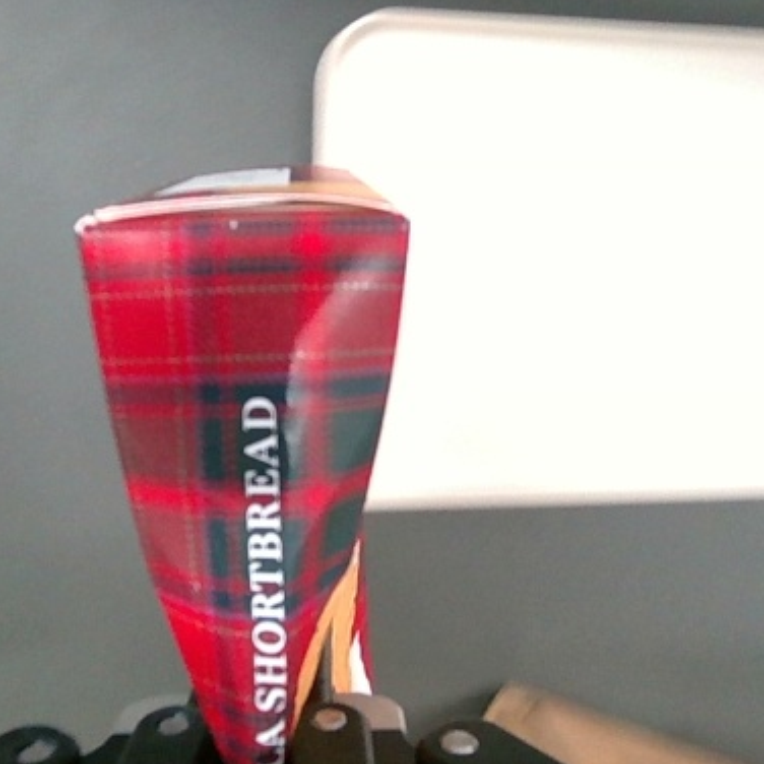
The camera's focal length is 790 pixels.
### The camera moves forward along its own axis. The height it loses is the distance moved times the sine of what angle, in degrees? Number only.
71

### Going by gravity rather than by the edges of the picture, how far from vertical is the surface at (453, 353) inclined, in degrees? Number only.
90

